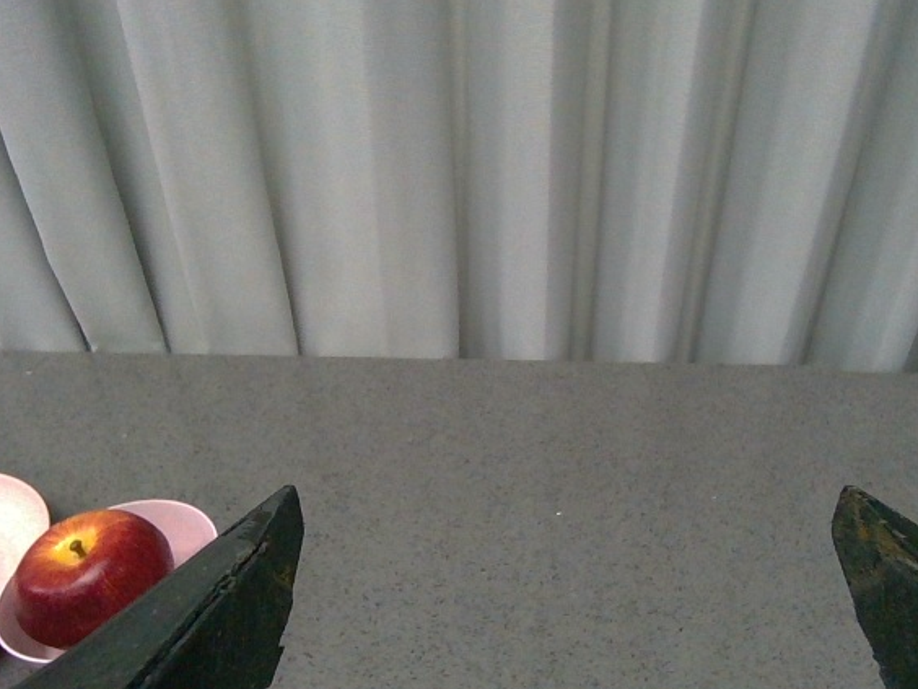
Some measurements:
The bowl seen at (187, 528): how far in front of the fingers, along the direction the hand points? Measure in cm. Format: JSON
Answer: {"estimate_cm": 24}
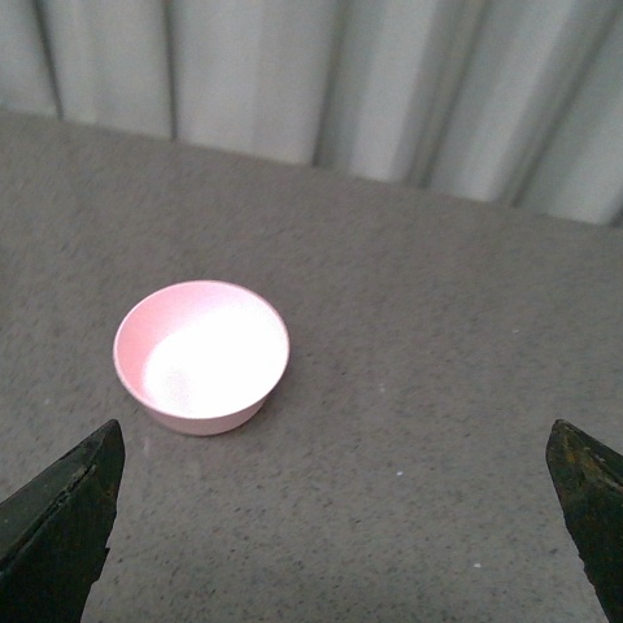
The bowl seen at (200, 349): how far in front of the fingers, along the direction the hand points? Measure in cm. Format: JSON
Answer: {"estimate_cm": 27}
